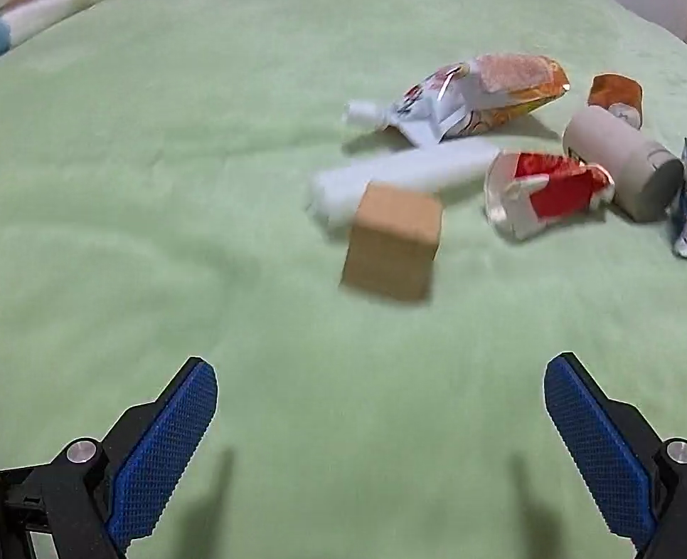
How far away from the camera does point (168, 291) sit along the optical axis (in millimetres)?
190

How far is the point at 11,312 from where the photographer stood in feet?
0.594

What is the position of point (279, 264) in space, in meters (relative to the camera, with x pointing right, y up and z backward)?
(-0.029, 0.007, -0.200)

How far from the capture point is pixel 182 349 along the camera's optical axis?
0.170m

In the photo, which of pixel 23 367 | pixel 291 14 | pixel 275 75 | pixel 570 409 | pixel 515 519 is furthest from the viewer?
pixel 291 14

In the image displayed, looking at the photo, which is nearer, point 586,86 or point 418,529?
point 418,529

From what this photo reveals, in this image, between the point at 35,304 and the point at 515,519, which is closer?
the point at 515,519

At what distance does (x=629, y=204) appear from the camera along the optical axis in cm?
21.7

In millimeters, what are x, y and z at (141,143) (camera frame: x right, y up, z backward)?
(-153, 98, -292)

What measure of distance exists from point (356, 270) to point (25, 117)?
42.7 cm

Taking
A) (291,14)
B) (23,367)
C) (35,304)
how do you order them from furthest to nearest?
1. (291,14)
2. (35,304)
3. (23,367)

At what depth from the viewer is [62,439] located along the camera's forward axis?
0.143 metres

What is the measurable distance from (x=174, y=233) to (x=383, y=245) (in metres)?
0.113

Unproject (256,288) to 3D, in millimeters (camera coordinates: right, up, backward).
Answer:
(-38, -4, -190)

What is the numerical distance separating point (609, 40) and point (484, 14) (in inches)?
8.47

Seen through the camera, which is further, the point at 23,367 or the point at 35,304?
the point at 35,304

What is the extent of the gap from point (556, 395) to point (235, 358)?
117mm

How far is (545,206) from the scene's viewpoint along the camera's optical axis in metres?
0.211

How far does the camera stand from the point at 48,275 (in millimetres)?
198

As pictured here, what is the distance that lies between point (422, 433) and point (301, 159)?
7.26 inches

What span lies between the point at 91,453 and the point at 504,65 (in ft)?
1.023

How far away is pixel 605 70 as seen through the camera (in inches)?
16.75

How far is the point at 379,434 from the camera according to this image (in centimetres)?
14.5
